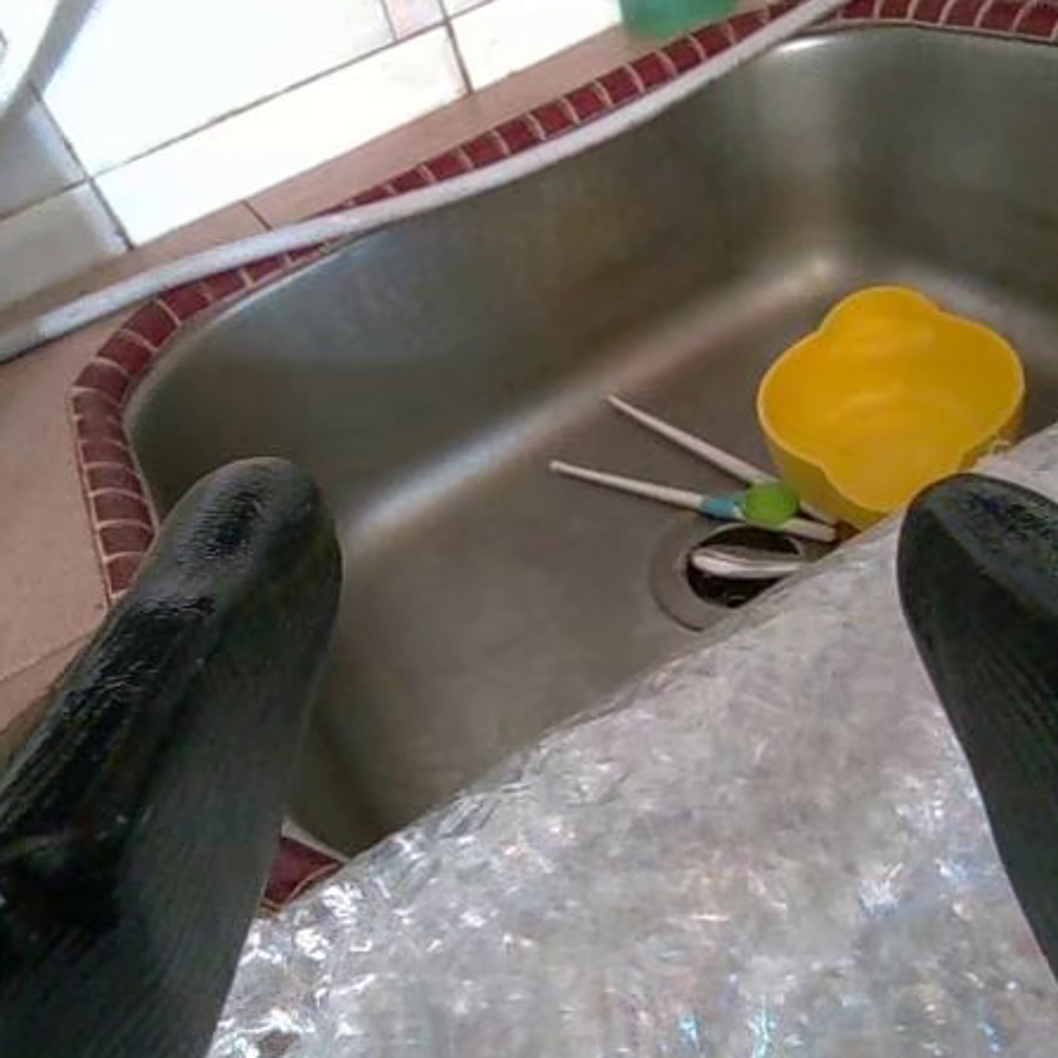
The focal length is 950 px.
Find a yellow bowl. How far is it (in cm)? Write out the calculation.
Location: (900, 394)
Edges: (774, 463), (990, 331)
Span in the image = sqrt((990 - 774)^2 + (463 - 331)^2) = 253 px
Actual span ≈ 11.3 cm
Depth = focal length * actual span / span in the image = 950 * 11.3 / 253 = 42.4 cm
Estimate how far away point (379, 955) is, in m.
0.121
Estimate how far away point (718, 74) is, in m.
0.458
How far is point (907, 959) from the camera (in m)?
0.116
